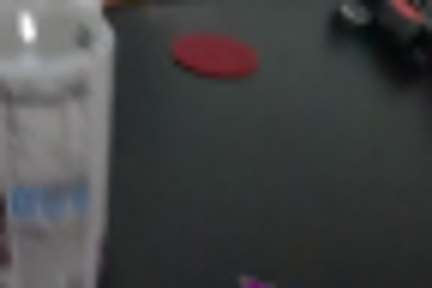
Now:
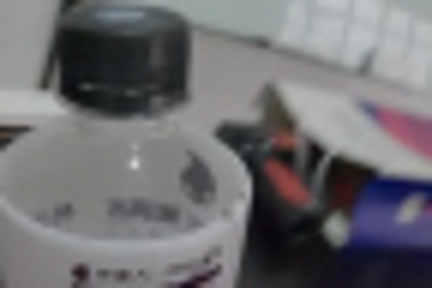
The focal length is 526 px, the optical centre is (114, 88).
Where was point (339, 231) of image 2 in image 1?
out of view
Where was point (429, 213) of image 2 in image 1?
out of view
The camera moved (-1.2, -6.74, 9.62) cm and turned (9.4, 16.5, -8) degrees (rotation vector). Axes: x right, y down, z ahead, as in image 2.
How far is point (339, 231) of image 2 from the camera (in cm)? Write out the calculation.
In image 1: out of view, so can't triangulate
Depth ≈ 57.4 cm
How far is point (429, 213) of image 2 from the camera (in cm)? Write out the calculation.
In image 1: out of view, so can't triangulate
Depth ≈ 59.0 cm
